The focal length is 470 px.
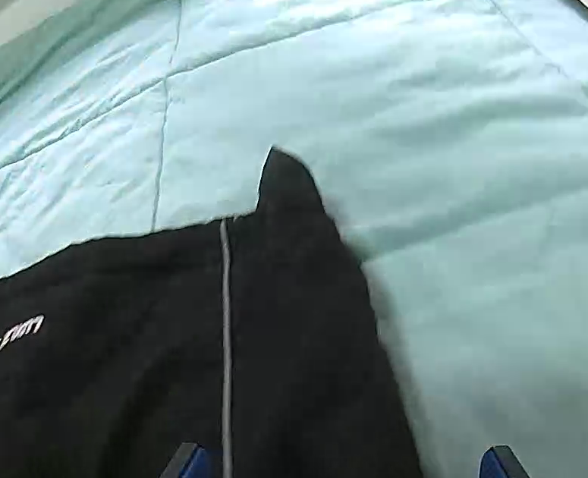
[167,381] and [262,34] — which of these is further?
[262,34]

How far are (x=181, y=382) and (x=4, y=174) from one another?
505 millimetres

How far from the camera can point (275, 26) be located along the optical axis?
519mm

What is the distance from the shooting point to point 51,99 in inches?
24.70

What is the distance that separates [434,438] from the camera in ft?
0.70

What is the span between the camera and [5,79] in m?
0.70

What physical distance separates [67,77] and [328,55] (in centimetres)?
43.9

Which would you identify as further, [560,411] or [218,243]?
[218,243]

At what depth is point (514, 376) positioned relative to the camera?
22.0 cm

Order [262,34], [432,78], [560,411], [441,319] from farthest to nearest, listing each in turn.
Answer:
[262,34] → [432,78] → [441,319] → [560,411]

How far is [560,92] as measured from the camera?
0.33 m

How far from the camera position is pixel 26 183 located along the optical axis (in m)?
0.52

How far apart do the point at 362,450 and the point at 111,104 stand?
519 mm

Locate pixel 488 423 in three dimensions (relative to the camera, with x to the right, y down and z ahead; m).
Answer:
(0.098, 0.091, 0.209)

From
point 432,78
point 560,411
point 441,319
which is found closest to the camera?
point 560,411

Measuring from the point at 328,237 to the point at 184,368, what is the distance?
0.11m

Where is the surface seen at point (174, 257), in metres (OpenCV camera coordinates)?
(-0.078, 0.010, 0.301)

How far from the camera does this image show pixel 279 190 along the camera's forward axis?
326 mm

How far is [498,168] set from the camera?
303mm

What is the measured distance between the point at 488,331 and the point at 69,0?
85.1cm

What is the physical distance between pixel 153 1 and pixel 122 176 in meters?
0.39

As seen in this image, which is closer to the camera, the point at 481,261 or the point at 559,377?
the point at 559,377

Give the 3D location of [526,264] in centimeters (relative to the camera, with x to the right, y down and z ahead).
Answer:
(13.7, 1.1, 25.6)
